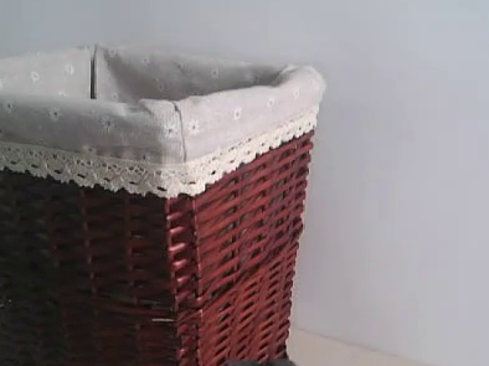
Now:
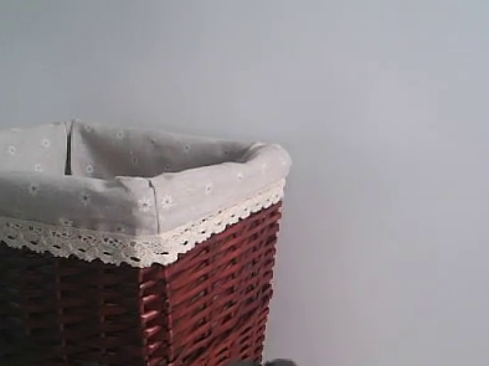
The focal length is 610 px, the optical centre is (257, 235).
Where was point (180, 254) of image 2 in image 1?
[208, 185]
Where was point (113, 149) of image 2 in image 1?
[139, 75]
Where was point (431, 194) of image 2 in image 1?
[475, 122]
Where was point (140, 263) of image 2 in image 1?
[167, 193]
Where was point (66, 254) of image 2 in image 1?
[91, 184]
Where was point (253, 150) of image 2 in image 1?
[285, 74]
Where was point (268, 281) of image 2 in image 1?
[299, 214]
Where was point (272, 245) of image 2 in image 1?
[303, 177]
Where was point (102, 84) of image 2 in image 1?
[126, 8]
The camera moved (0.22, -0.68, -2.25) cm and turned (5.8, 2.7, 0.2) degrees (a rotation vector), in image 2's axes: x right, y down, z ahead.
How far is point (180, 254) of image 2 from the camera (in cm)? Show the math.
Same point in image 1: (208, 185)
Lens distortion: small
Without the rotation = (208, 185) rotated by (-5.8, -2.7, -0.2) degrees = (179, 247)
Shift in y = 247 - 254 = -7 px, too small to triangulate
Estimated depth ≈ 47.0 cm
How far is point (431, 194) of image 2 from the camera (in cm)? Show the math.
Same point in image 1: (475, 122)
Lens distortion: small
Without the rotation = (475, 122) rotated by (-5.8, -2.7, -0.2) degrees = (440, 185)
Shift in x = 440 - 431 = 9 px, too small to triangulate
Estimated depth ≈ 64.6 cm
